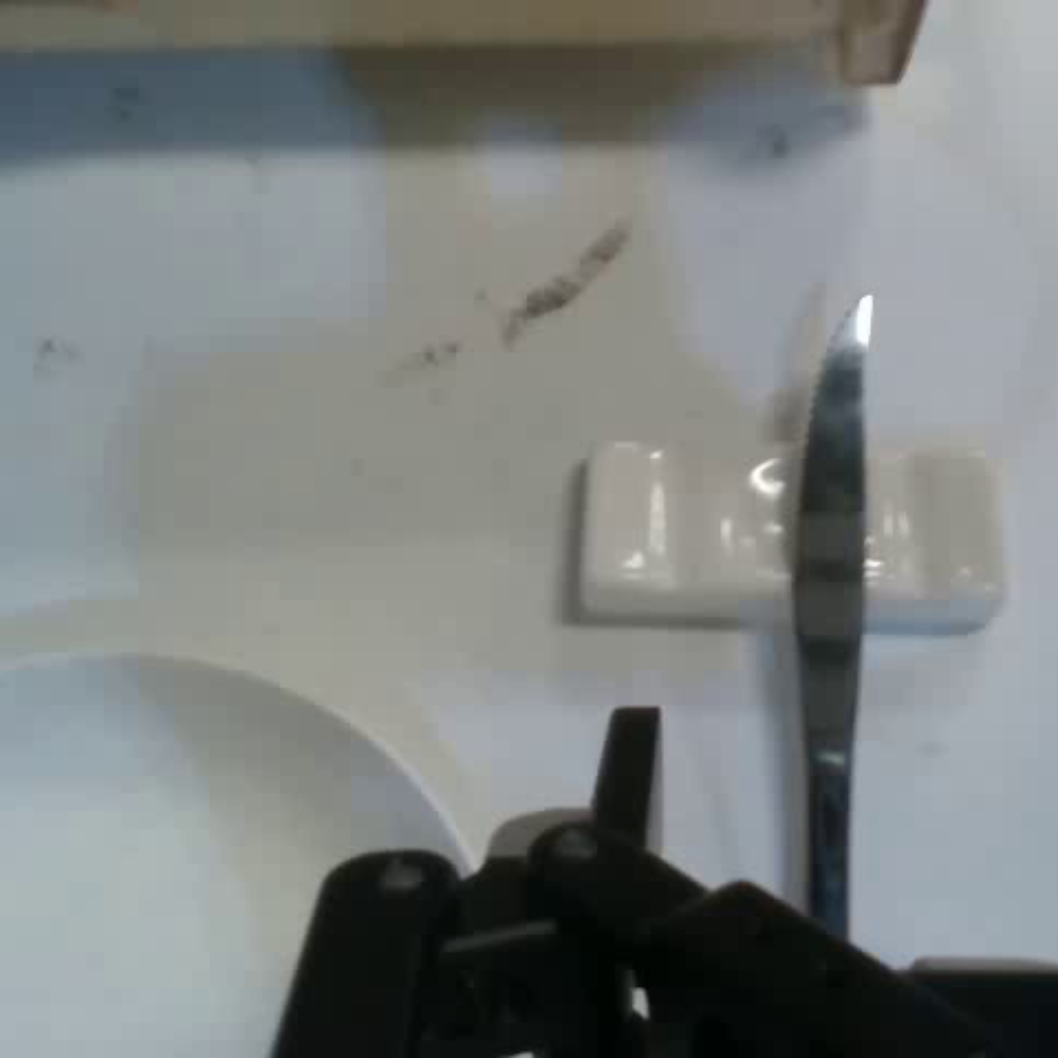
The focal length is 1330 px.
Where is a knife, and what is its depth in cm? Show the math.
Location: (827, 556)
Endpoints: (793, 614), (862, 616)
Size in the image = √((862 - 793)² + (616 - 614)²) = 69 px
Actual size ≈ 1.6 cm
Distance from the camera = focal length · actual size / size in the image = 1330 · 1.6 / 69 = 30.8 cm
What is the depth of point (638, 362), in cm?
35.5
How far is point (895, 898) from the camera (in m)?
0.32
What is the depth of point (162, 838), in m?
0.31
